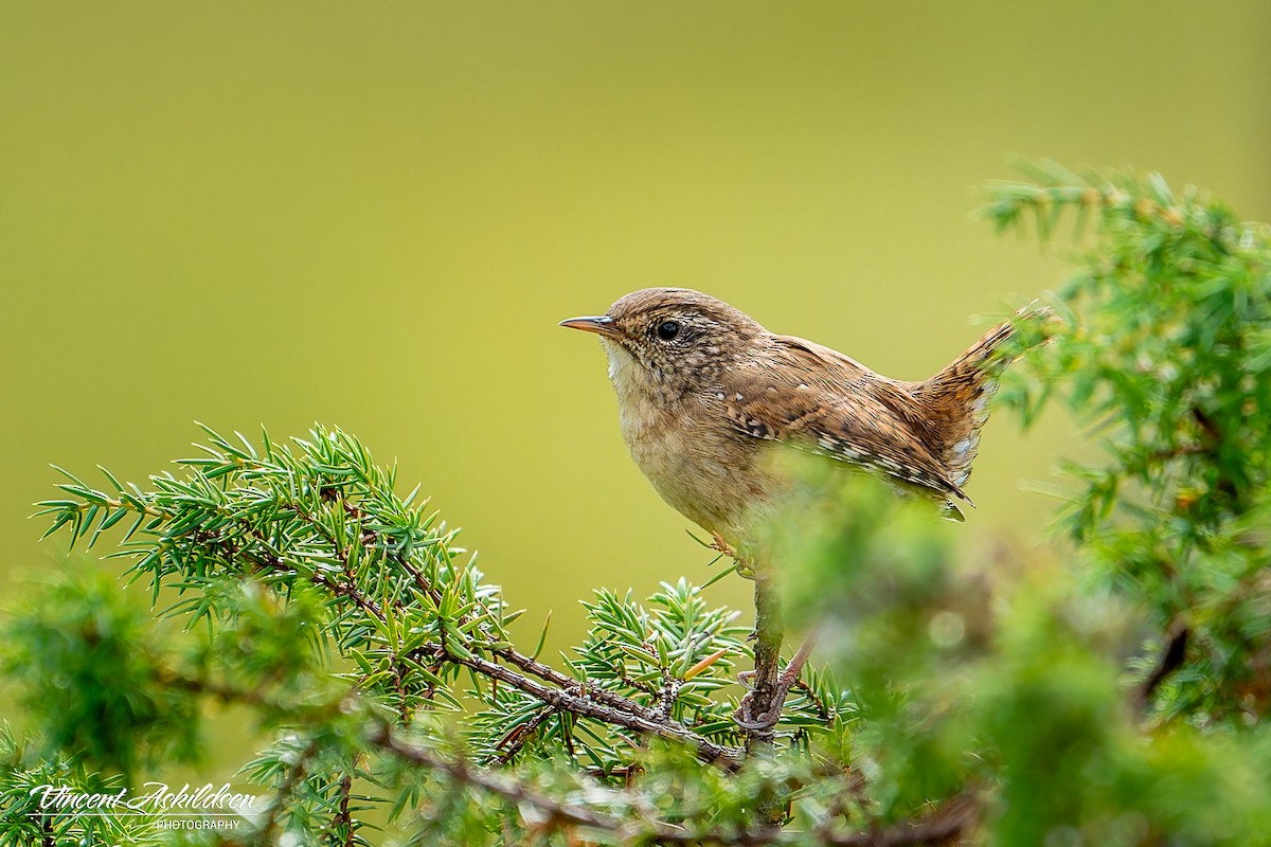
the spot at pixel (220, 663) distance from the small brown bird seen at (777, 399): 6 in
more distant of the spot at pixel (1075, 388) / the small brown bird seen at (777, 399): the small brown bird seen at (777, 399)
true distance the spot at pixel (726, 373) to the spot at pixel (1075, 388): 5 in
